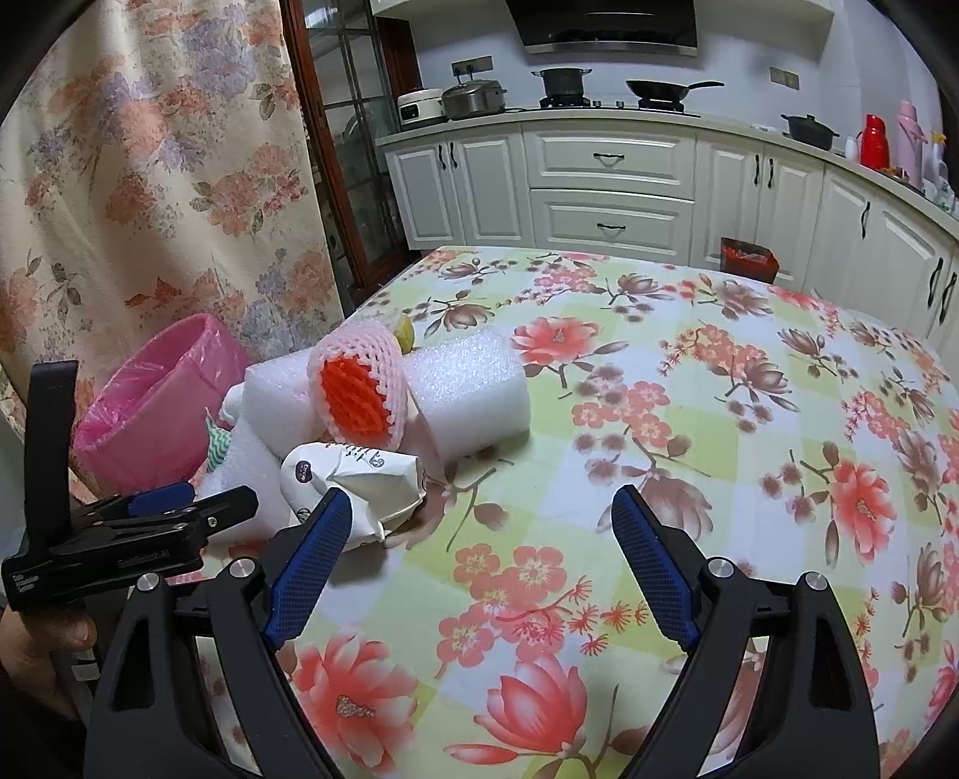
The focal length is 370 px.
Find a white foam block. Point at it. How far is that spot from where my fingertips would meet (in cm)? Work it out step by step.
Where the fingertips would meet: pixel (484, 498), depth ≈ 12.9 cm
White foam block: pixel (467, 385), depth ≈ 21.6 cm
Ahead = object depth - fingertip depth = 21.6 - 12.9 = 8.7 cm
Right of the fingertips ≈ -0.9 cm
Down from the fingertips ≈ -4.3 cm
Total distance = √(ahead² + right² + down²) = √(8.7² + (-0.9)² + (-4.3)²) = 9.7 cm
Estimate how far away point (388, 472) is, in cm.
19.4
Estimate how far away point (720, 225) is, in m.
1.189
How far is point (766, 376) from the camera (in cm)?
24.1
